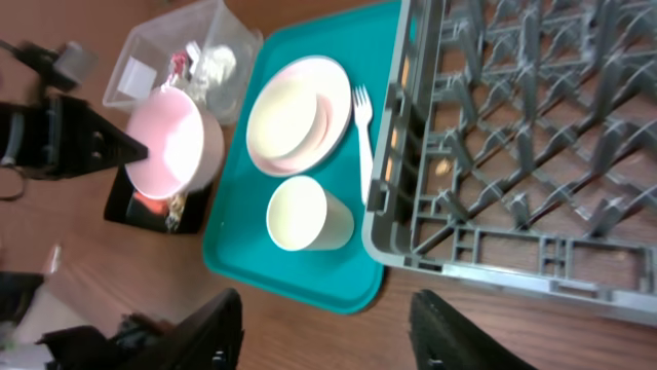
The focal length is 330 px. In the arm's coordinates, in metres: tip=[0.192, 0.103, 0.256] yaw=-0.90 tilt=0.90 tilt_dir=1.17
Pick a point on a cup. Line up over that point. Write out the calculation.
Cup: at (309, 216)
Going straight down, the gripper lands at: (471, 301)
Error right in the picture: about -0.131 m
Error up in the picture: about 0.081 m
Picture right, in the arm's axes = (cos(yaw), sin(yaw)) = (cos(-0.90), sin(-0.90)) = (0.622, -0.783)
Picture up, in the arm's axes = (-sin(yaw), cos(yaw)) = (0.783, 0.622)
Move = error right * picture right + error up * picture up = -0.131 * (0.622, -0.783) + 0.081 * (0.783, 0.622) = (-0.018, 0.153) m
Goal = tip + move = (0.192, 0.103) + (-0.018, 0.153) = (0.174, 0.256) m
Length of the move = sqrt((-0.018)^2 + 0.153^2) = 0.154 m
Lined up before the move (within 0.02 m)? 0.154 >= 0.02, so no
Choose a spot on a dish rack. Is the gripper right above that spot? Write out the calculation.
Dish rack: at (526, 158)
Going straight down, the gripper lands at: (471, 301)
Error right in the picture: about 0.065 m
Error up in the picture: about 0.113 m
Picture right, in the arm's axes = (cos(yaw), sin(yaw)) = (cos(-0.90), sin(-0.90)) = (0.622, -0.783)
Picture up, in the arm's axes = (-sin(yaw), cos(yaw)) = (0.783, 0.622)
Move = error right * picture right + error up * picture up = 0.065 * (0.622, -0.783) + 0.113 * (0.783, 0.622) = (0.129, 0.019) m
Goal = tip + move = (0.192, 0.103) + (0.129, 0.019) = (0.321, 0.122) m
Length of the move = sqrt(0.129^2 + 0.019^2) = 0.130 m
Lined up (within 0.02 m)? 0.130 >= 0.02, so no
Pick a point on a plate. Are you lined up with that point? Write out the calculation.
Plate: at (315, 70)
Going straight down, the gripper lands at: (471, 301)
Error right in the picture: about -0.170 m
Error up in the picture: about 0.316 m
Picture right, in the arm's axes = (cos(yaw), sin(yaw)) = (cos(-0.90), sin(-0.90)) = (0.622, -0.783)
Picture up, in the arm's axes = (-sin(yaw), cos(yaw)) = (0.783, 0.622)
Move = error right * picture right + error up * picture up = -0.170 * (0.622, -0.783) + 0.316 * (0.783, 0.622) = (0.142, 0.330) m
Goal = tip + move = (0.192, 0.103) + (0.142, 0.330) = (0.334, 0.433) m
Length of the move = sqrt(0.142^2 + 0.330^2) = 0.359 m
Lined up (within 0.02 m)? 0.359 >= 0.02, so no
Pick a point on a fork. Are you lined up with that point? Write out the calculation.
Fork: at (361, 98)
Going straight down, the gripper lands at: (471, 301)
Error right in the picture: about -0.103 m
Error up in the picture: about 0.253 m
Picture right, in the arm's axes = (cos(yaw), sin(yaw)) = (cos(-0.90), sin(-0.90)) = (0.622, -0.783)
Picture up, in the arm's axes = (-sin(yaw), cos(yaw)) = (0.783, 0.622)
Move = error right * picture right + error up * picture up = -0.103 * (0.622, -0.783) + 0.253 * (0.783, 0.622) = (0.134, 0.238) m
Goal = tip + move = (0.192, 0.103) + (0.134, 0.238) = (0.326, 0.341) m
Length of the move = sqrt(0.134^2 + 0.238^2) = 0.273 m
Lined up (within 0.02 m)? 0.273 >= 0.02, so no
